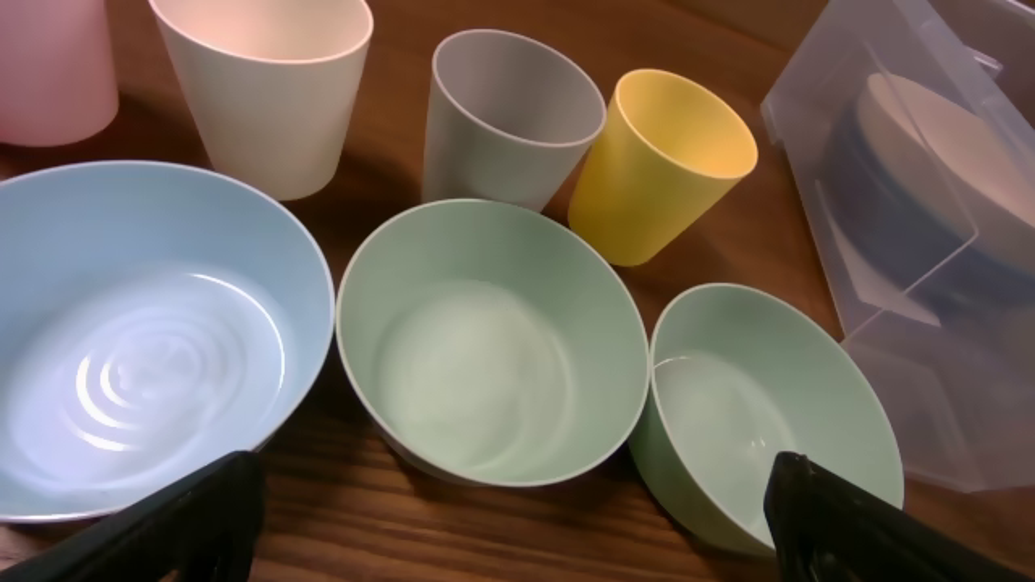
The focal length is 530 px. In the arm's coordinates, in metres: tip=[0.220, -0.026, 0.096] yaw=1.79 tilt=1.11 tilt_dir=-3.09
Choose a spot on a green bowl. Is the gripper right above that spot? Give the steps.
Green bowl: pixel (484, 338)
Where the gripper would land: (414, 569)
Gap right in the image ≈ 0.020 m
Gap up in the image ≈ 0.095 m
Image right, in the arm's axes = (cos(yaw), sin(yaw)) = (cos(1.79), sin(1.79)) = (-0.217, 0.976)
Image up, in the arm's axes = (-sin(yaw), cos(yaw)) = (-0.976, -0.217)
Move = gap right × image right + gap up × image up = 0.020 × (-0.217, 0.976) + 0.095 × (-0.976, -0.217) = (-0.097, -0.001) m
New position = tip + move = (0.220, -0.026) + (-0.097, -0.001) = (0.123, -0.027) m
Length of the move = √((-0.097)² + (-0.001)²) = 0.097 m
Lined up (within 0.02 m)? 0.097 ≥ 0.02, so no
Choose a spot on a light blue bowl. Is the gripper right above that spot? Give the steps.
Light blue bowl: pixel (139, 330)
Where the gripper would land: (414, 569)
Gap right in the image ≈ -0.111 m
Gap up in the image ≈ 0.072 m
Image right, in the arm's axes = (cos(yaw), sin(yaw)) = (cos(1.79), sin(1.79)) = (-0.217, 0.976)
Image up, in the arm's axes = (-sin(yaw), cos(yaw)) = (-0.976, -0.217)
Move = gap right × image right + gap up × image up = -0.111 × (-0.217, 0.976) + 0.072 × (-0.976, -0.217) = (-0.046, -0.124) m
New position = tip + move = (0.220, -0.026) + (-0.046, -0.124) = (0.174, -0.150) m
Length of the move = √((-0.046)² + (-0.124)²) = 0.132 m
Lined up (within 0.02 m)? 0.132 ≥ 0.02, so no
